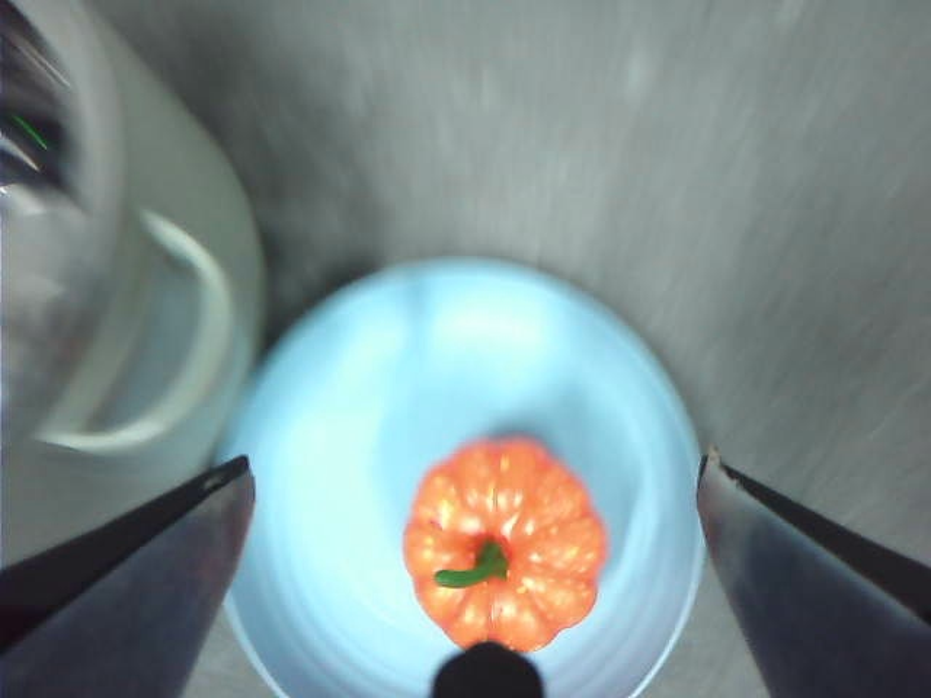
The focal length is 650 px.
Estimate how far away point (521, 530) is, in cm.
23.0
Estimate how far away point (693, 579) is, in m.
0.256
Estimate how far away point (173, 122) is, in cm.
23.1
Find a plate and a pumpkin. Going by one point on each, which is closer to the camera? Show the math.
Plate: at (336, 482), depth ≈ 29.4 cm
Pumpkin: at (502, 559), depth ≈ 22.4 cm
Depths: 22.4 < 29.4
Closer: pumpkin
